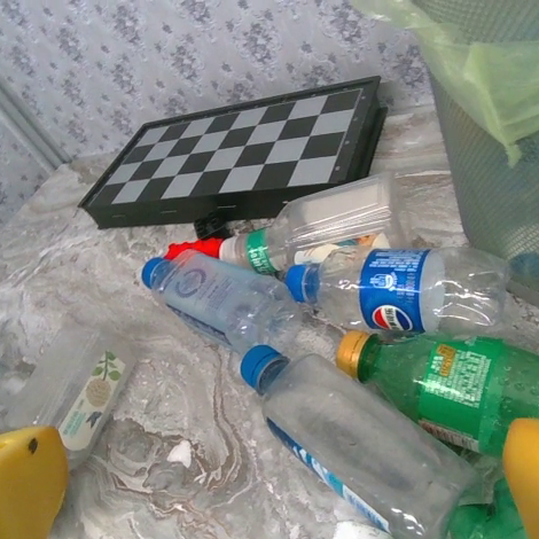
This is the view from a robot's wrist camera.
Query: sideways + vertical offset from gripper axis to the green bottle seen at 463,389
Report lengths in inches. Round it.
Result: 4 inches right; 3 inches down
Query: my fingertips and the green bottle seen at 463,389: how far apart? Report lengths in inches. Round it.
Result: 6 inches
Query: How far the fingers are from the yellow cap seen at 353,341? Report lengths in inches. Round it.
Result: 8 inches
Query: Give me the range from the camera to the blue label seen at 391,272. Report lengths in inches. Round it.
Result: 11 inches
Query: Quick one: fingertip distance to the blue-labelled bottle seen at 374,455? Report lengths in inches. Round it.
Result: 6 inches
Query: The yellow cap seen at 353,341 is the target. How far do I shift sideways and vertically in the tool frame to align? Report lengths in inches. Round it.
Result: 2 inches right; 3 inches down
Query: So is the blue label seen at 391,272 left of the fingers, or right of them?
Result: right
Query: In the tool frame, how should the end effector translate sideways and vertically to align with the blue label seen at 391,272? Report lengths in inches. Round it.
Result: 3 inches right; 2 inches down
